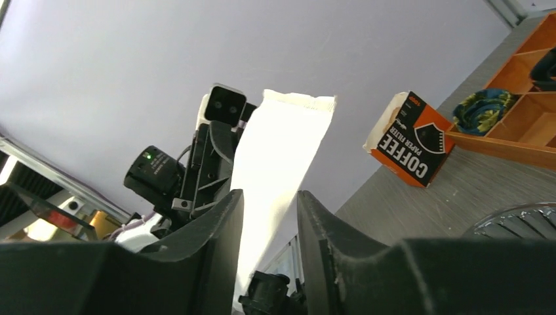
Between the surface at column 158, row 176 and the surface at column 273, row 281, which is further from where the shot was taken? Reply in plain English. That's the surface at column 273, row 281.
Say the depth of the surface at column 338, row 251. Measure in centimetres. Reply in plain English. The surface at column 338, row 251 sits about 6.8 centimetres away.
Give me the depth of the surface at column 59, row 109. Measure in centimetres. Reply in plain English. 73.6 centimetres from the camera.
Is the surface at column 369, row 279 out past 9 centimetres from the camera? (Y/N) N
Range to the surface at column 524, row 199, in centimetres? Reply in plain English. 36.9 centimetres, roughly.
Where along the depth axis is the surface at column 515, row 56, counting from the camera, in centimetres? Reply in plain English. Close to 47.7 centimetres.
